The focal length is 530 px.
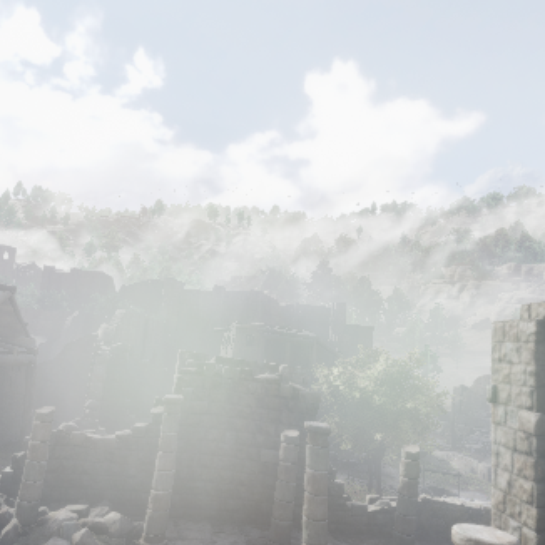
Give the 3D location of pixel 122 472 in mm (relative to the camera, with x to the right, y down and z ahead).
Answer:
(-4817, 6391, 17123)

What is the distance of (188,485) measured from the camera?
57.1ft

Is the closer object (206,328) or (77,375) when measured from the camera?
(77,375)

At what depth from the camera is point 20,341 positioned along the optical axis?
3100 cm

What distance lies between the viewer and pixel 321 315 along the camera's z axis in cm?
6976

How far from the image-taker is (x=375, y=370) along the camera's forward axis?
96.8ft

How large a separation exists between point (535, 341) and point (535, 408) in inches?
41.6

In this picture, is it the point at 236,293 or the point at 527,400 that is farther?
the point at 236,293

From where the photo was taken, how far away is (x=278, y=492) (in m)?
15.3

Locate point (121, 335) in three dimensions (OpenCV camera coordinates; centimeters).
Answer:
(-1225, 509, 4265)

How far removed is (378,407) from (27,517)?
18965mm

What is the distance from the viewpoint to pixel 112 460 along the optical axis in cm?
1711

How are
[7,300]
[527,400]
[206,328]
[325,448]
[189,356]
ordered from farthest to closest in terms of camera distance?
[206,328], [7,300], [189,356], [325,448], [527,400]

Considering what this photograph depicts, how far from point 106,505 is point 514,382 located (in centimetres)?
1222

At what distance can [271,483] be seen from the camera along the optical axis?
17834 mm

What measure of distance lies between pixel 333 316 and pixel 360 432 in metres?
33.9

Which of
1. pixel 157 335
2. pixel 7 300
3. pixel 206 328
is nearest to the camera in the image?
pixel 7 300

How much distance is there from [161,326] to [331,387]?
29.2 m

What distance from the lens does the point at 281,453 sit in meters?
15.5

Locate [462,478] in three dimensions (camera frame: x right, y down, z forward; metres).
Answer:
(13.90, 15.29, 40.88)

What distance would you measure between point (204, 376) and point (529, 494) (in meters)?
11.2

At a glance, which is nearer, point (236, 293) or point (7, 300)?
point (7, 300)

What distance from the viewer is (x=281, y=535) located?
49.2ft
